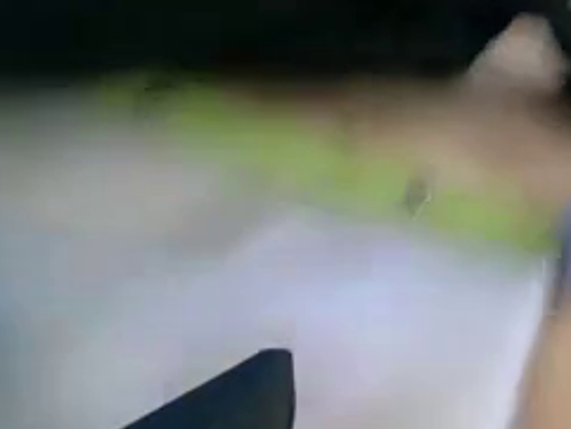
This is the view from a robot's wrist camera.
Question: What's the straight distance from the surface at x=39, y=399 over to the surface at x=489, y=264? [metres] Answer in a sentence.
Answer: The segment joining the surface at x=39, y=399 and the surface at x=489, y=264 has a length of 0.158 metres.

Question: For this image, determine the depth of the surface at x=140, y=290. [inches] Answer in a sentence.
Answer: The distance from the camera to the surface at x=140, y=290 is 10.5 inches.

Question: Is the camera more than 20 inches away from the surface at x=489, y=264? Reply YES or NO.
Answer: NO.

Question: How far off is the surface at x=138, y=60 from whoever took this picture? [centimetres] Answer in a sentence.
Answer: The range from the camera to the surface at x=138, y=60 is 28.3 centimetres.

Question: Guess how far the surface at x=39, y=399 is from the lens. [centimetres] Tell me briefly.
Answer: The surface at x=39, y=399 is at a depth of 24.4 centimetres.

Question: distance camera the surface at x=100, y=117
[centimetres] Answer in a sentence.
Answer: Along the camera's viewing axis, the surface at x=100, y=117 is 30.3 centimetres out.

